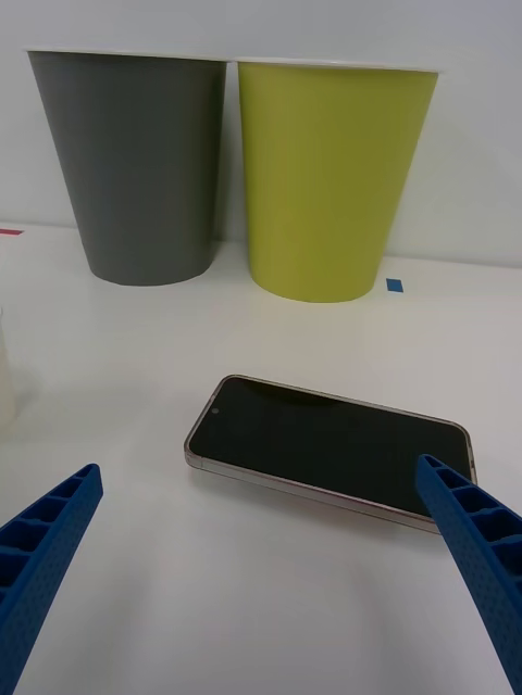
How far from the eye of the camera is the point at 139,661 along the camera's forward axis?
0.613ft

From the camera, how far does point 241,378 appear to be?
29.9 cm

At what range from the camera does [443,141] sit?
52.7cm

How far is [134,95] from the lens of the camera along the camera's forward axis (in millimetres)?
380

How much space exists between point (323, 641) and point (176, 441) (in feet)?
0.499

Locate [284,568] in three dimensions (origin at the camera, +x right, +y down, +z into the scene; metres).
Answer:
(0.013, 0.117, 0.225)

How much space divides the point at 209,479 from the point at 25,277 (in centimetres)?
38.2

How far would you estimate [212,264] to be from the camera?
56.4cm

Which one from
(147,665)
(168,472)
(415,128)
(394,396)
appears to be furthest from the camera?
(415,128)

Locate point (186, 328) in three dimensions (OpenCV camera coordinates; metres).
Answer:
(-0.072, -0.020, 0.424)

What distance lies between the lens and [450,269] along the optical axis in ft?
1.919

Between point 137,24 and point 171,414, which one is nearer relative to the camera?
point 171,414

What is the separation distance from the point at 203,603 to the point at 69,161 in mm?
422

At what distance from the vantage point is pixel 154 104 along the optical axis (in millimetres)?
391

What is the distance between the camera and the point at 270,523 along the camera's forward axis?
0.247 meters

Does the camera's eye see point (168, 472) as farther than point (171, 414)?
No

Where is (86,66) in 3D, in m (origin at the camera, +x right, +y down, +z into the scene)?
(-0.149, -0.244, 0.364)

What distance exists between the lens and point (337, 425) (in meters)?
0.265

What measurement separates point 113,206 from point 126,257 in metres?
0.058

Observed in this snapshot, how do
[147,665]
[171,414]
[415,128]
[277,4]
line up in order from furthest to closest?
[277,4], [415,128], [171,414], [147,665]

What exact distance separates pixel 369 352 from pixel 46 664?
1.061ft

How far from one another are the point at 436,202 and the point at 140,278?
0.401 m

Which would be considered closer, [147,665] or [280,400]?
[147,665]
